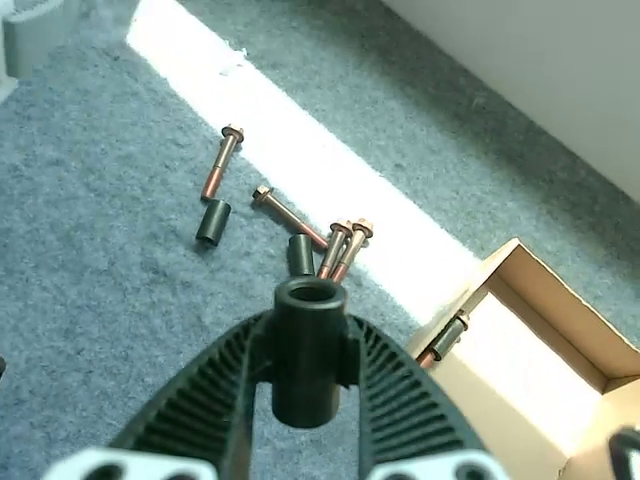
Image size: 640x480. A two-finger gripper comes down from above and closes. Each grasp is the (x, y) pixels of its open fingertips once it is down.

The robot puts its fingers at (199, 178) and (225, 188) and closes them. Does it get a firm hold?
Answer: Yes

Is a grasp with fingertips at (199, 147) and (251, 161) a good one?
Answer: Yes

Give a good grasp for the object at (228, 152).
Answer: [[202, 160], [240, 171]]

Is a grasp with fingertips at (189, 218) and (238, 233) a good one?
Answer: Yes

